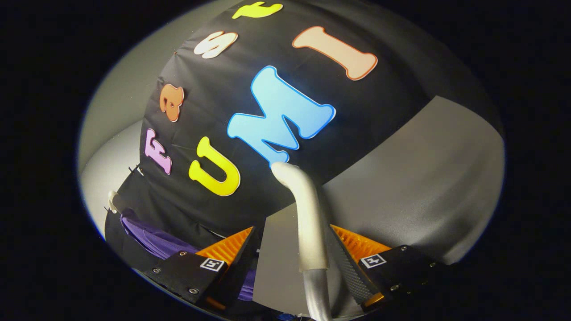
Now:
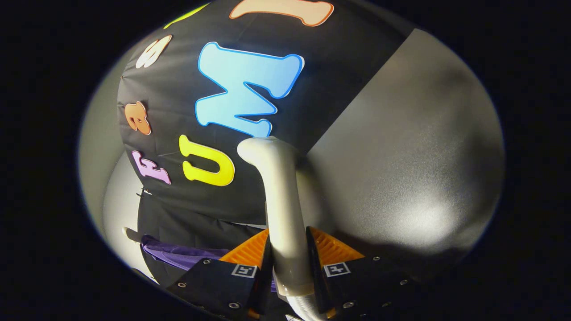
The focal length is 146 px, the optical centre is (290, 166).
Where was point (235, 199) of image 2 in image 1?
[226, 211]
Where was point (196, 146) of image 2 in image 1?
[214, 152]
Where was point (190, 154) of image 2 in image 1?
[204, 156]
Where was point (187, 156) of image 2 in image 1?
[200, 157]
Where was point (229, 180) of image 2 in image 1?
[229, 193]
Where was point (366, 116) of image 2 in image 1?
[368, 170]
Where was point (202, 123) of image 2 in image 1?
[230, 135]
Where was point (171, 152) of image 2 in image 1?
[186, 147]
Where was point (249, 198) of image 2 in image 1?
[238, 214]
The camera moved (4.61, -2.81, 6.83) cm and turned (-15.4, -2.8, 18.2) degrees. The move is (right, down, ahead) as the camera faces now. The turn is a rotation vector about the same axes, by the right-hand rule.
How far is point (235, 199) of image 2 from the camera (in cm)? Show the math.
Same point in image 1: (226, 211)
Lens distortion: too large to triangulate
Estimated depth ≈ 76.1 cm
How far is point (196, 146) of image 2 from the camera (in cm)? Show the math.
Same point in image 1: (214, 152)
Lens distortion: too large to triangulate
Estimated depth ≈ 51.9 cm
